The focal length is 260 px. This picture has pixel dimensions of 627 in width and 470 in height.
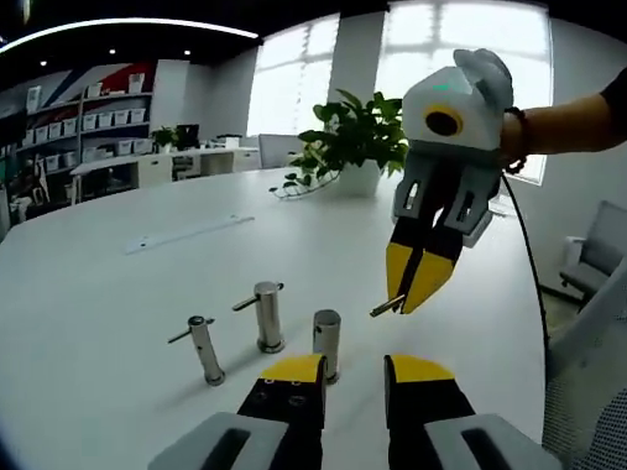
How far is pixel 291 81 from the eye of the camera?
11.205 feet

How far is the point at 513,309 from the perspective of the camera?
27.8 cm

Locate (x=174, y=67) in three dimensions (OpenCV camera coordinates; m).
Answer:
(-3.026, -3.440, 4.080)

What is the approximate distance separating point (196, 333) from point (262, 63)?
15.826 feet

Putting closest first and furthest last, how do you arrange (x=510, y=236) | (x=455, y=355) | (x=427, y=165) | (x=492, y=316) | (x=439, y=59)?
(x=427, y=165) < (x=455, y=355) < (x=492, y=316) < (x=510, y=236) < (x=439, y=59)

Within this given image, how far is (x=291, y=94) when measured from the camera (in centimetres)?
346.3

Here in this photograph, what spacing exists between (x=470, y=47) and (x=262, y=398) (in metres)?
2.897

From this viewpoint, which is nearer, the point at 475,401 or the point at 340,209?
the point at 475,401

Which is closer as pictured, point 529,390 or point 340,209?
point 529,390

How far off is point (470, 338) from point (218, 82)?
20.316 ft

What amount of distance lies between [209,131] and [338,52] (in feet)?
11.960

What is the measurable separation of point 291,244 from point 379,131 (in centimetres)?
51.7

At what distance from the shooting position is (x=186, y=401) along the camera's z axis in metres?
0.159

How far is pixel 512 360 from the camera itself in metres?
0.193

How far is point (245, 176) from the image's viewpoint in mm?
1125

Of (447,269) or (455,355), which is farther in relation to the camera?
(455,355)

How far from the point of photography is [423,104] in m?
0.144

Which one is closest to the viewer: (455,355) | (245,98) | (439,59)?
(455,355)

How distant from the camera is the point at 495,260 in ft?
1.447

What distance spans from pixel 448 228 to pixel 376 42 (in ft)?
10.154

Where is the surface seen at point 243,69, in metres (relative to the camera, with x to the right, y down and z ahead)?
(-1.449, -3.119, 4.168)

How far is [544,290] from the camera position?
5.443 ft

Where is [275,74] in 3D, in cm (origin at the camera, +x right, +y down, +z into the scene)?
(-69.6, -255.7, 362.9)
